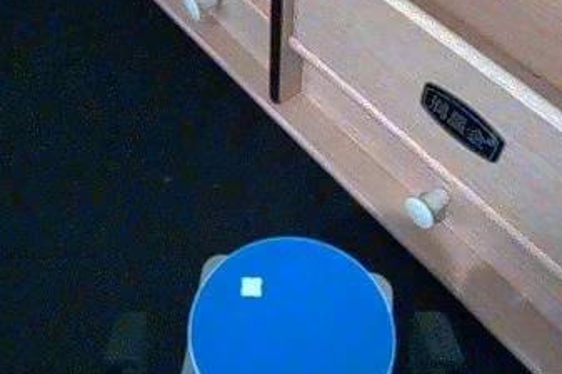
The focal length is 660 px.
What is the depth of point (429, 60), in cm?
19.5
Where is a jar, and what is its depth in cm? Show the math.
Pixel: (291, 339)
Edge pixels: (185, 353), (395, 357)
Size in the image = √((395 - 185)² + (357 - 353)²) = 210 px
Actual size ≈ 5.3 cm
Distance = focal length × actual size / size in the image = 660 × 5.3 / 210 = 16.7 cm
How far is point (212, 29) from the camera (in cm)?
30.9
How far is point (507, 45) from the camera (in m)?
0.24
